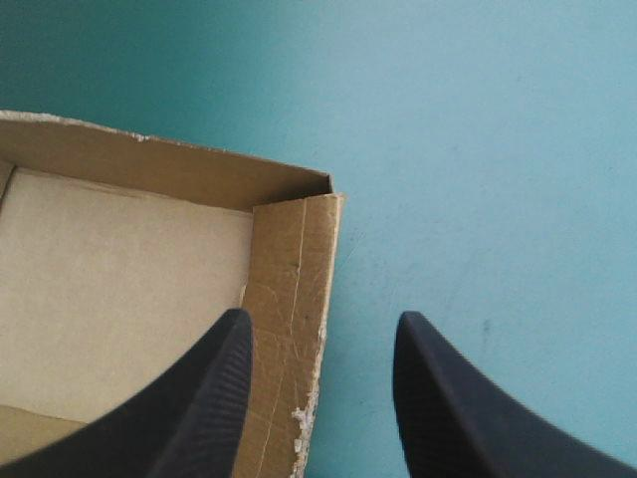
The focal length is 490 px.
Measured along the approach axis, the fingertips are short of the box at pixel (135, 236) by 9 in.
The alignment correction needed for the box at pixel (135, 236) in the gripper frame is 5 in left and 3 in down.
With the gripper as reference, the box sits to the left.
